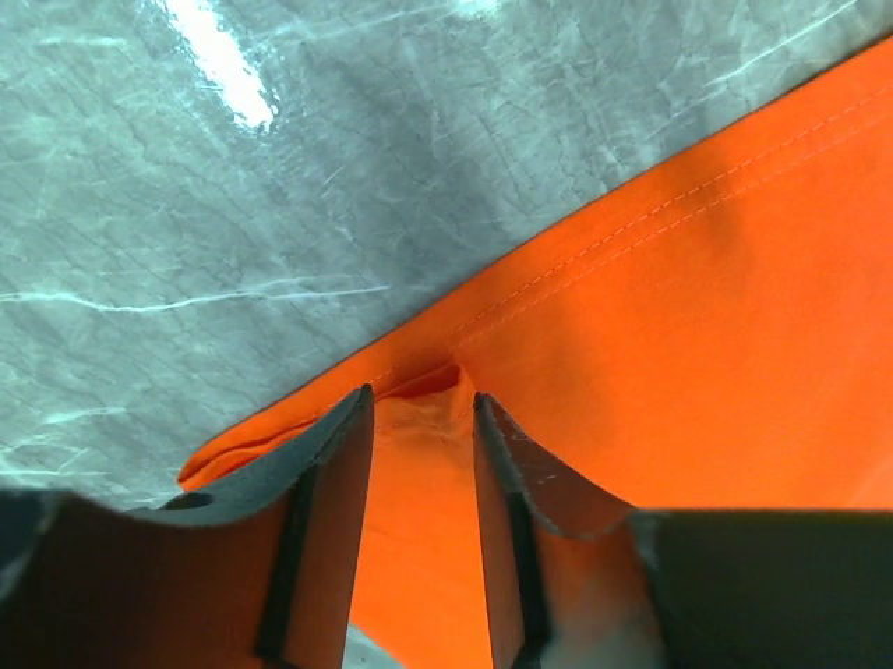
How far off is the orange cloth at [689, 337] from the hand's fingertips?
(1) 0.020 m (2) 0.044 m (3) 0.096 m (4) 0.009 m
(3) 0.096 m

